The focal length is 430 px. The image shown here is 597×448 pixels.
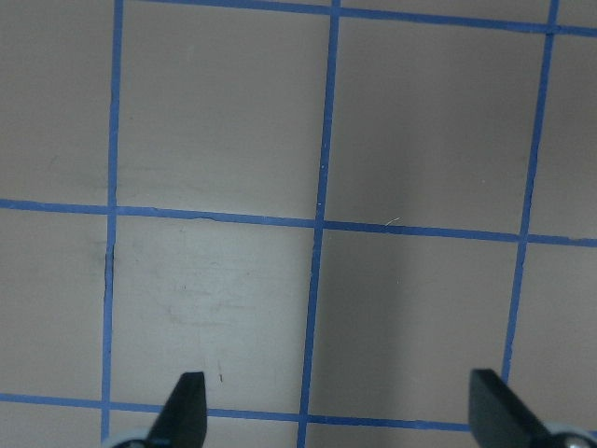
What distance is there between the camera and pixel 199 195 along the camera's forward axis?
1.640ft

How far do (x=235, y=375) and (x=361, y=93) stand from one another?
364mm

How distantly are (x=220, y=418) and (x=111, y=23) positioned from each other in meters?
0.477

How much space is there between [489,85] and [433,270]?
221 mm

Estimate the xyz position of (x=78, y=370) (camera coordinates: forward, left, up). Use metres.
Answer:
(0.519, 0.270, -0.177)

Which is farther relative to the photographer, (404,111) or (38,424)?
(38,424)

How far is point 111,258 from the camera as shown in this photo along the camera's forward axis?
506mm

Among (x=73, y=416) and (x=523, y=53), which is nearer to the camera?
(x=523, y=53)

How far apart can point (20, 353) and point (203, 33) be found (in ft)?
1.428

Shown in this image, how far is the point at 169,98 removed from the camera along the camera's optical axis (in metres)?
0.488

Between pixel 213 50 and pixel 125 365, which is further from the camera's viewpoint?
pixel 125 365

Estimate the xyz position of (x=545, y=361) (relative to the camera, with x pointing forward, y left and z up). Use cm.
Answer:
(52.3, -29.5, -16.8)

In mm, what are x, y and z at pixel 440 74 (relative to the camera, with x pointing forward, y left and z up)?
(488, -156, 169)

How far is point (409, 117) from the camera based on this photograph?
1.617 ft

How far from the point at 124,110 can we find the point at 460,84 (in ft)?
1.254

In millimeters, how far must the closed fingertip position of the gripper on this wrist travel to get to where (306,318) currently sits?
359

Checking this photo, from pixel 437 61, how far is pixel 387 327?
313 millimetres

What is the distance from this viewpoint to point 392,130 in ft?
1.622

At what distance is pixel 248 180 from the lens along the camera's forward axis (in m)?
0.499

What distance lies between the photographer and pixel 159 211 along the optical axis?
50.1 centimetres

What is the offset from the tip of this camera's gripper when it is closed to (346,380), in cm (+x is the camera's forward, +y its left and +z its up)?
(36.2, -4.1, -13.2)

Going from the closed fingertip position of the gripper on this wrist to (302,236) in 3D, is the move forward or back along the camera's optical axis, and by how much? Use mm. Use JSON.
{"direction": "forward", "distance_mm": 345}

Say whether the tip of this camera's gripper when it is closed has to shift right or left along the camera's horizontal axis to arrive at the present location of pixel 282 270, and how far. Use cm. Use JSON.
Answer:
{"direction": "left", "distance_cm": 3.6}

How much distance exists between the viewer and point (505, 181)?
0.501 meters

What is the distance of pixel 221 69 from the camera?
0.486 meters
